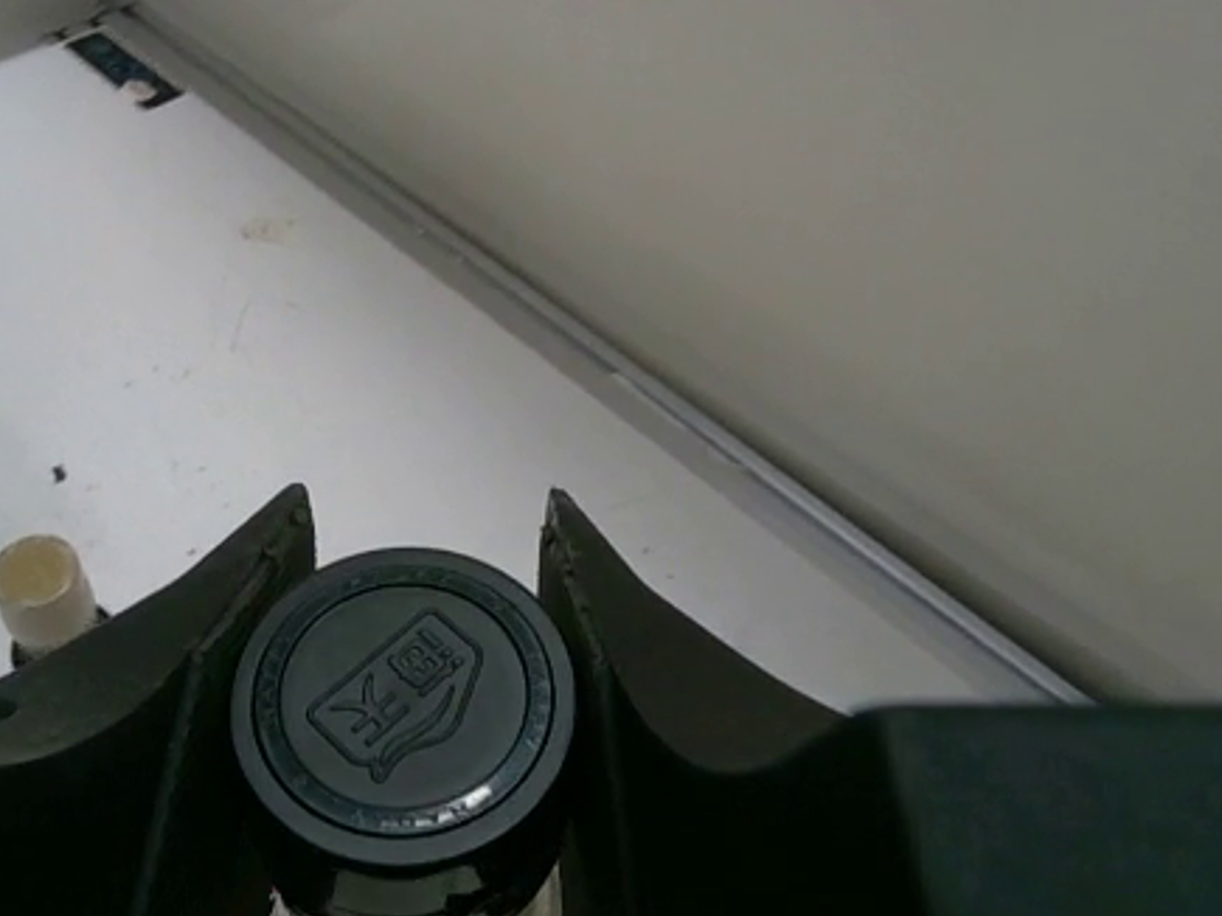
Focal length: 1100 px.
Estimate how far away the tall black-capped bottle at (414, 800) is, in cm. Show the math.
Physical size ≈ 2.5 cm
Endpoints: (259, 800), (563, 800)
Size in the image = 563 - 259 = 304 px
Distance from the camera = focal length × physical size / size in the image = 1100 × 2.5 / 304 = 9.0 cm
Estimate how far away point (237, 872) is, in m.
0.099
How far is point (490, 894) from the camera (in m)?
0.093
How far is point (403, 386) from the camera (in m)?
0.616
